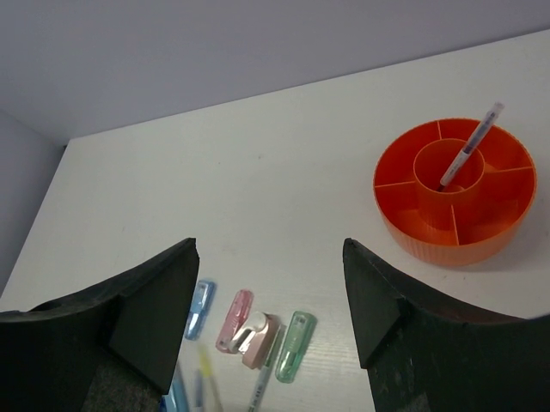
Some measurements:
[request] I'm trying to figure out if the spot at (226,396) or the spot at (459,83) is closer to the camera. Which?
[reply] spot at (226,396)
[request] is the spot at (180,354) further away than 30 inches from cam
[reply] no
[request] Determine the distance from the spot at (180,354) to the spot at (50,117). Report lengths in inches. Just the number.
[reply] 26.2
[request] Does the camera see the spot at (370,177) at a greater distance than the spot at (244,135)?
[reply] no
